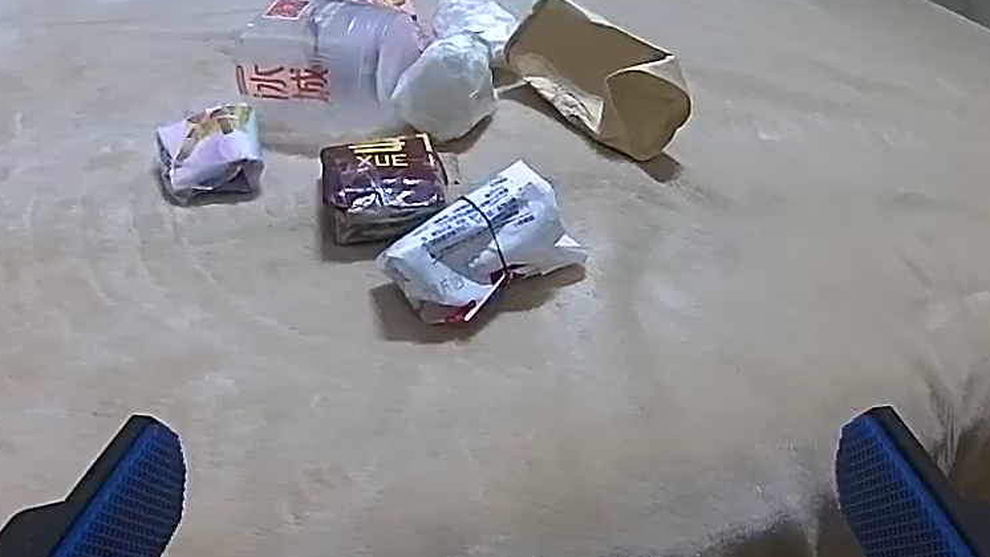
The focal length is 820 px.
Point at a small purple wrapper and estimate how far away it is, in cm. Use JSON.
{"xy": [206, 153], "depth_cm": 34.6}
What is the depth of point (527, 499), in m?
0.253
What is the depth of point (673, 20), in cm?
67.7
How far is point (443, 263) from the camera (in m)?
0.305
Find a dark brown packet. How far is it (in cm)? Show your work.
Location: (380, 181)
Edge pixels: (320, 202), (450, 179)
Size in pixels = √((450 - 320)² + (202 - 179)²) = 132 px
Real size ≈ 5.6 cm
Depth = focal length × real size / size in pixels = 820 × 5.6 / 132 = 34.8 cm
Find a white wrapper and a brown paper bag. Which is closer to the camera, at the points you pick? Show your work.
White wrapper: at (479, 243), depth ≈ 31.2 cm
Brown paper bag: at (603, 92), depth ≈ 41.5 cm
Compare the depths: 31.2 < 41.5
Closer: white wrapper
